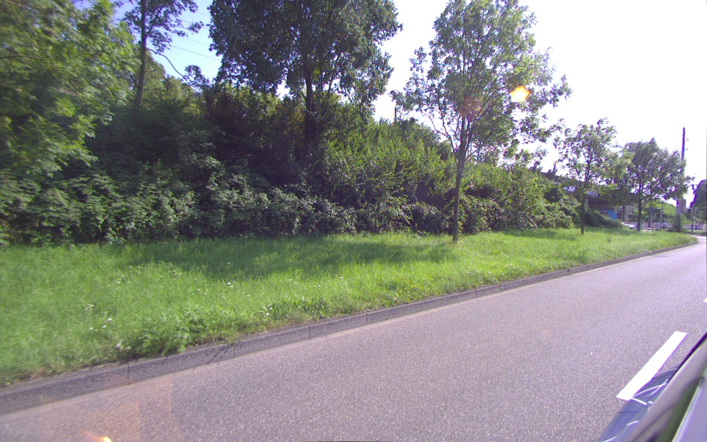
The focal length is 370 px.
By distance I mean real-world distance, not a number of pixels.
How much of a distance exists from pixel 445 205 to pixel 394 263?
10996mm

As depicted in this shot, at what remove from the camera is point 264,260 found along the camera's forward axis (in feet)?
27.4

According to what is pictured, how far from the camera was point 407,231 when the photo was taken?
52.4 ft

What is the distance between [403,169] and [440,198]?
2601 millimetres

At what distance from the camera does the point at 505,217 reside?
2020 cm

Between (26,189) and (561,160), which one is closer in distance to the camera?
(26,189)

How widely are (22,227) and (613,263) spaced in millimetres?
17289

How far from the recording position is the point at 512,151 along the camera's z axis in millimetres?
13889

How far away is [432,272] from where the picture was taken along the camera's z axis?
25.0 feet

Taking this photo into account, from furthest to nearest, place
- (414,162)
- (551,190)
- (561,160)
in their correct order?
(551,190) > (561,160) > (414,162)

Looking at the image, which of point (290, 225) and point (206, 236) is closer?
point (206, 236)

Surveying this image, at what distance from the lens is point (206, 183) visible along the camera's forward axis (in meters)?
13.0

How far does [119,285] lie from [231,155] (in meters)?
9.31

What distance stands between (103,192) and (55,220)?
1.56 meters

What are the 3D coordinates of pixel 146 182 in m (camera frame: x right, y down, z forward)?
(-5.76, -0.94, 10.41)

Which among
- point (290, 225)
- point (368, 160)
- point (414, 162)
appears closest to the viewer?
point (290, 225)

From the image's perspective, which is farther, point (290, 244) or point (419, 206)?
point (419, 206)

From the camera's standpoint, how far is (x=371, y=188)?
15.6 meters

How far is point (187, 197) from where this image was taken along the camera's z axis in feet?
38.3

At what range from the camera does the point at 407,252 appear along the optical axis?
10983mm

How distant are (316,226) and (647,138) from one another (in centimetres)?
3459

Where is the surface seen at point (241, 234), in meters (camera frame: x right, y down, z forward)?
(-3.18, 0.49, 10.87)

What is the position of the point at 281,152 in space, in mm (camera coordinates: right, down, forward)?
(-2870, -2651, 15611)
